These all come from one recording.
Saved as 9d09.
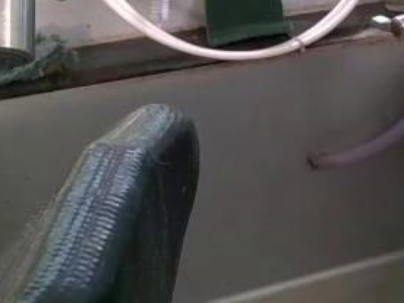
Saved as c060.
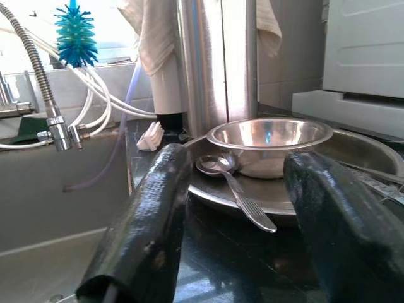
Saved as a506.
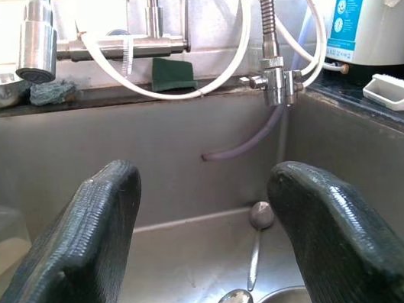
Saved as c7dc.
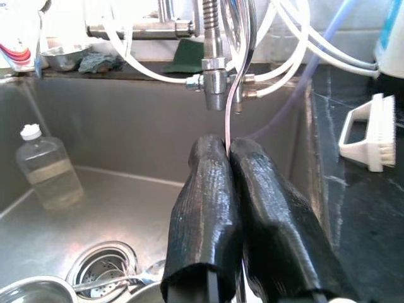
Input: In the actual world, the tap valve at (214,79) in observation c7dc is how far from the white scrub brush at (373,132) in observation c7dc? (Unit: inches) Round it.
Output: Around 5 in.
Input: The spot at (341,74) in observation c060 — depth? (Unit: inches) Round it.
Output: Around 19 in.
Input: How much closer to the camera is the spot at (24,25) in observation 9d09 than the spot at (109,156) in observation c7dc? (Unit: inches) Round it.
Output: 13 in.
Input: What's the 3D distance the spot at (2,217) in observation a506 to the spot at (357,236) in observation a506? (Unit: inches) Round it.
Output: Around 15 in.
